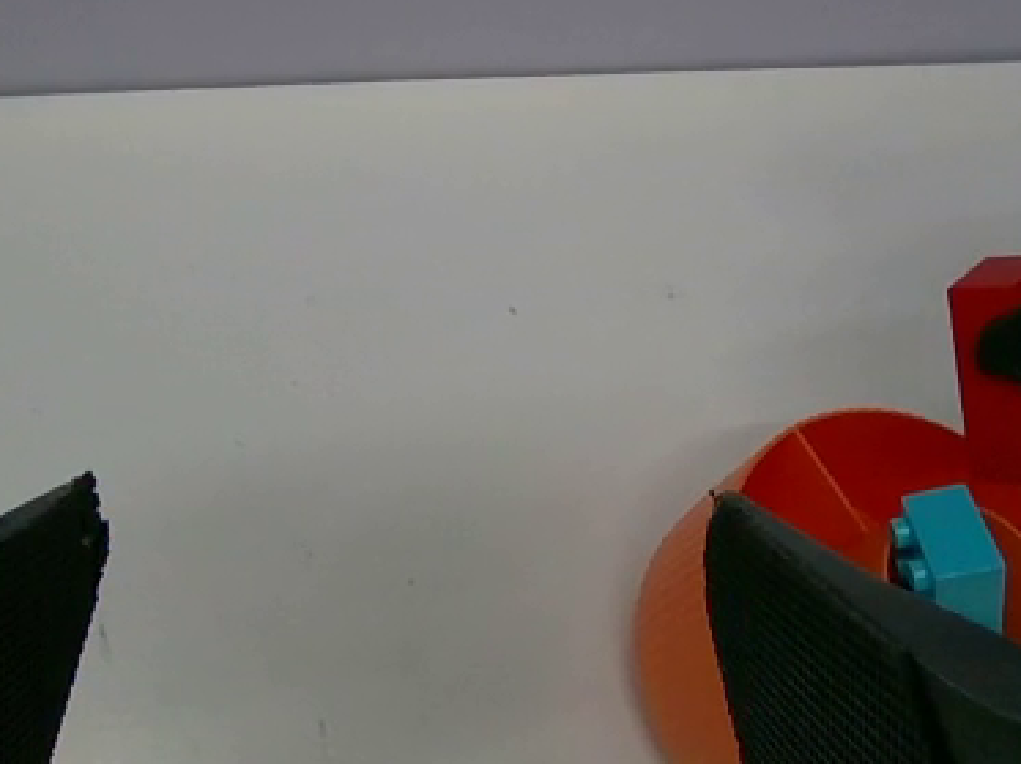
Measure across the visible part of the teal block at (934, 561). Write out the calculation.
Real size ≈ 2.9 cm
Edges: (895, 565), (999, 556)
Size in the image = sqrt((999 - 895)^2 + (565 - 556)^2) = 104 px
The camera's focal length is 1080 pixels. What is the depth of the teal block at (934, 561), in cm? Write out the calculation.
Depth = focal length * real size / size in the image = 1080 * 2.9 / 104 = 30.1 cm
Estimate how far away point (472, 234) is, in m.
0.509
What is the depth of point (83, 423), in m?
0.423
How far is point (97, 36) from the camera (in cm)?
48.2
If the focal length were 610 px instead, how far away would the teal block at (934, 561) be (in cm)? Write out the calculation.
Depth = focal length * real size / size in the image = 610 * 2.9 / 104 = 17.0 cm
